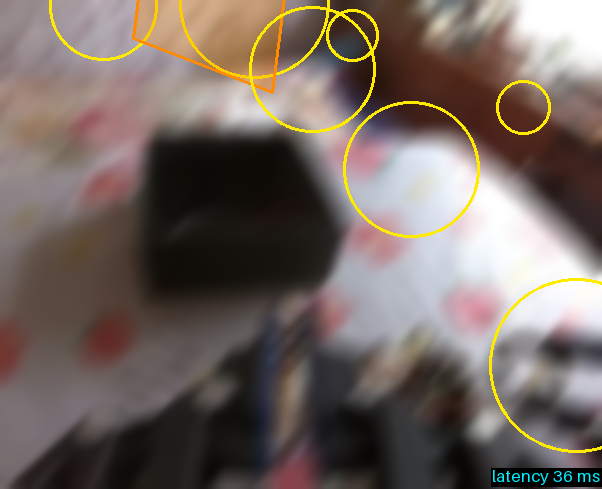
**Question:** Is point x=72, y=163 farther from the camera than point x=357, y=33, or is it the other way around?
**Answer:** point x=357, y=33

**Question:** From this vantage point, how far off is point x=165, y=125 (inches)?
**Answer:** 38.0 inches

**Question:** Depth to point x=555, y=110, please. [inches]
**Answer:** 42.1 inches

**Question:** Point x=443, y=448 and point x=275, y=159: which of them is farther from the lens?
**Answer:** point x=275, y=159

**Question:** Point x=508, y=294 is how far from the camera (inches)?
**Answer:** 11.6 inches

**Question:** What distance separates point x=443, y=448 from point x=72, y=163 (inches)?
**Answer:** 36.4 inches

